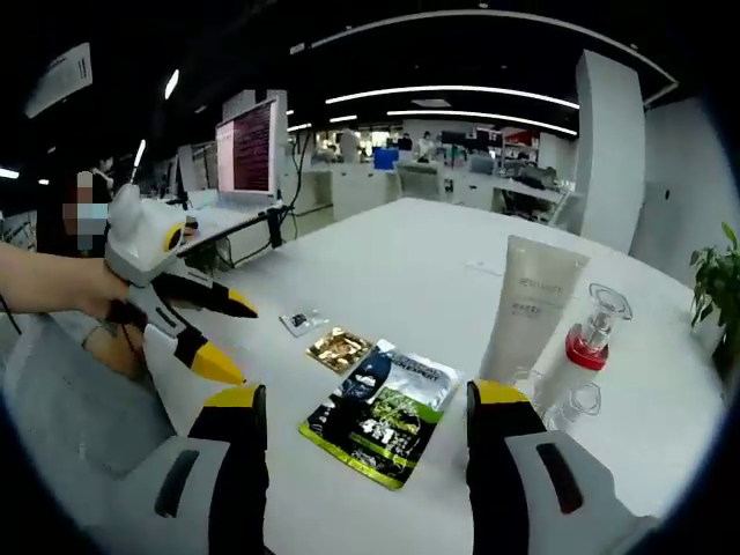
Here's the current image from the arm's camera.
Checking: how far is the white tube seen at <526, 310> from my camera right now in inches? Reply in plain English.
I'd estimate 6 in.

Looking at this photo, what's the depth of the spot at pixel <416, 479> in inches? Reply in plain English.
Maybe 6 in.

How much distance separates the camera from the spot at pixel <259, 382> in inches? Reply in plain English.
Roughly 10 in from the viewpoint.

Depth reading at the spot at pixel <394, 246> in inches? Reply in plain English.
Somewhere near 24 in.

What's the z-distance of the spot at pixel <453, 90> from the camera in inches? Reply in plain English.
Its depth is about 150 in.

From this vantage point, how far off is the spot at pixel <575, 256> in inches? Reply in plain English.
Somewhere near 5 in.

